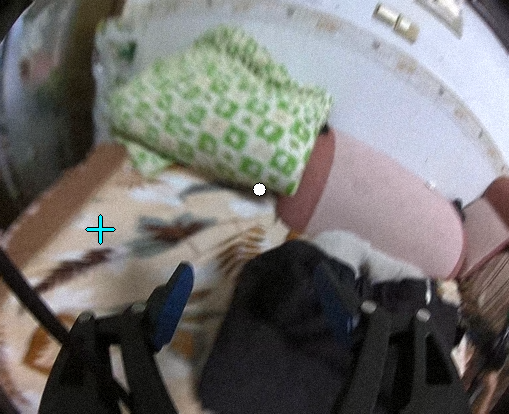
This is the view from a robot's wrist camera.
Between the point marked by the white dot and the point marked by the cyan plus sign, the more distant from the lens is the point marked by the white dot.
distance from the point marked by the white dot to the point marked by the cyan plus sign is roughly 38.1cm
